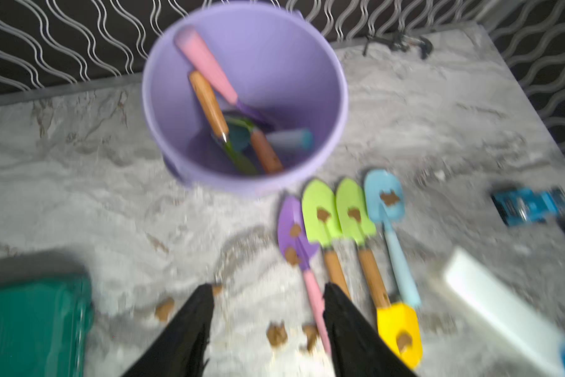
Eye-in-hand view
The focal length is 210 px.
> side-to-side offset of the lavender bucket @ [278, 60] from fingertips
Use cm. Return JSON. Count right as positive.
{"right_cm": 1}
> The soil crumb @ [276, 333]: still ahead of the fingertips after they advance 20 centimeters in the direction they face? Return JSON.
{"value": false}
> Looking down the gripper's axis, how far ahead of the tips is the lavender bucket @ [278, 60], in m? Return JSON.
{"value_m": 0.26}
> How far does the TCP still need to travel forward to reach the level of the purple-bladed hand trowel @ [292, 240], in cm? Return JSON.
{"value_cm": 20}
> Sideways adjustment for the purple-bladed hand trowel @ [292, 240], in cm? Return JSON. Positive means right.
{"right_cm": 4}
